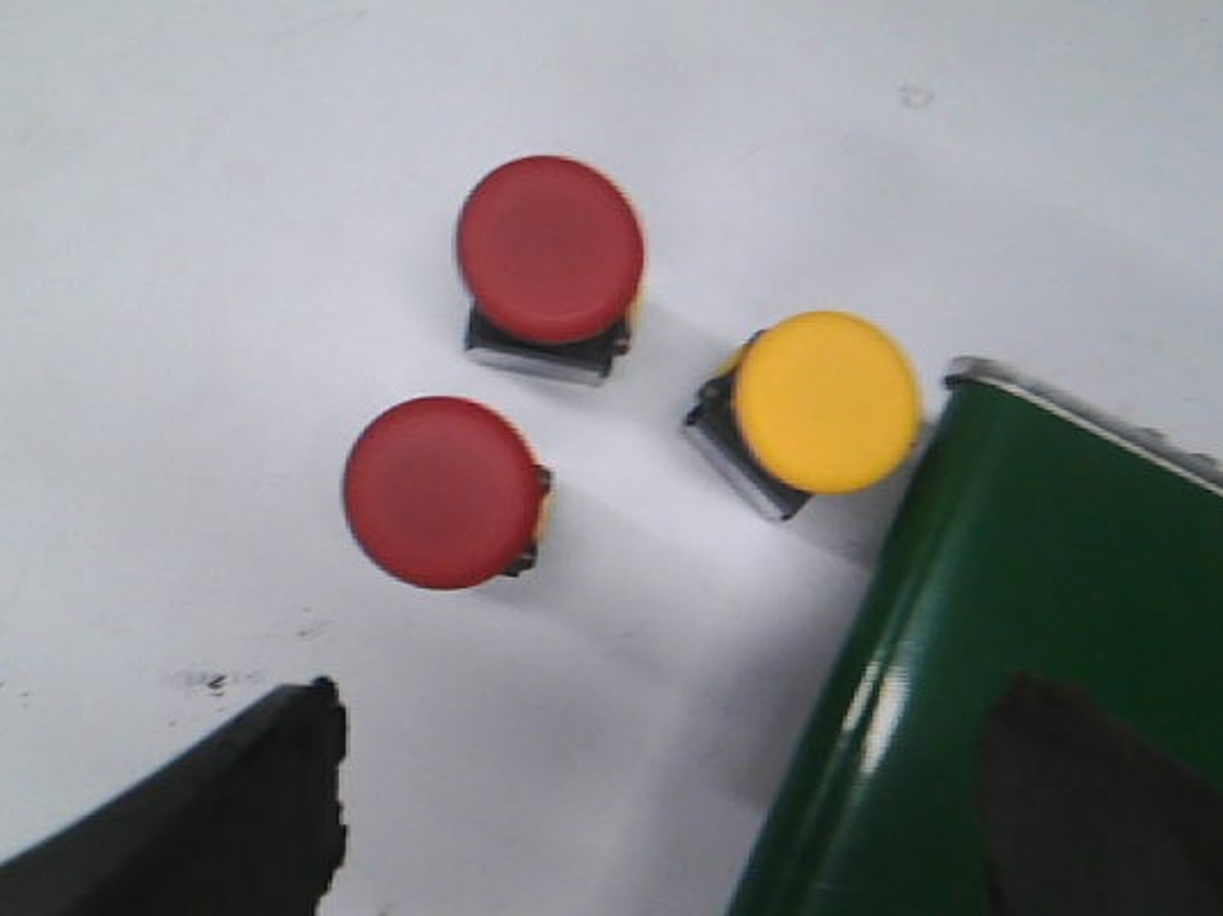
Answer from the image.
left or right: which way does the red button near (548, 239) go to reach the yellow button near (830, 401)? right
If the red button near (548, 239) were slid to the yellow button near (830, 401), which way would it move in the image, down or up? down
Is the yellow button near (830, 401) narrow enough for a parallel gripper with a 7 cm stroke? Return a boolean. true
